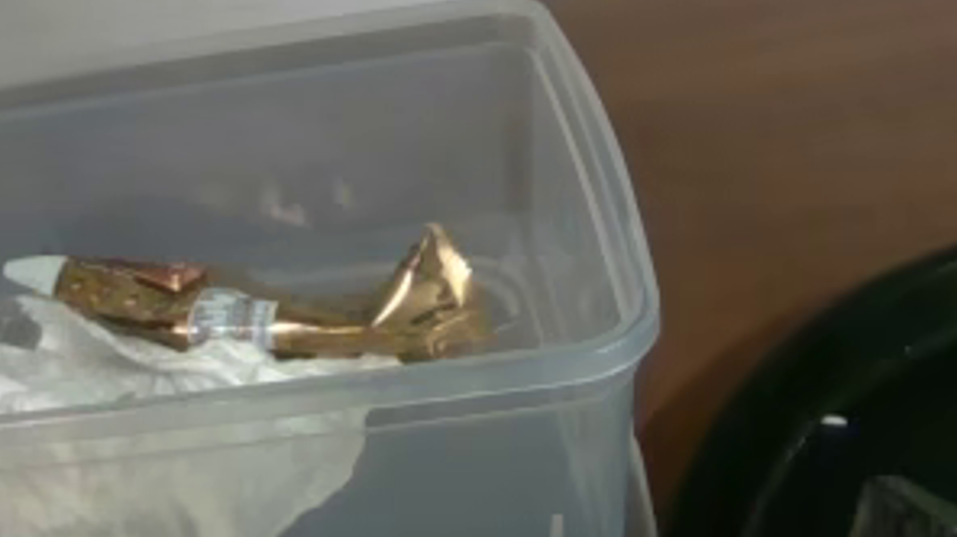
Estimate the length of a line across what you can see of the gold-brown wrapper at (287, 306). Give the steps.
Real size ≈ 12.8 cm
Edge pixels: (104, 324), (474, 288)
Size in the image = √((474 − 104)² + (324 − 288)²) = 372 px
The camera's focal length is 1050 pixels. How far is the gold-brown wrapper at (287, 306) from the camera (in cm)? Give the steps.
Distance = focal length × real size ÷ size in the image = 1050 × 12.8 ÷ 372 = 36.1 cm
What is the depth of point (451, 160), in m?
0.388
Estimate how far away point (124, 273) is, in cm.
37.5
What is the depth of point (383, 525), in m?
0.234
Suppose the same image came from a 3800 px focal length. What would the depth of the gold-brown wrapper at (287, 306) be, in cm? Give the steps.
Distance = focal length × real size ÷ size in the image = 3800 × 12.8 ÷ 372 = 130.8 cm
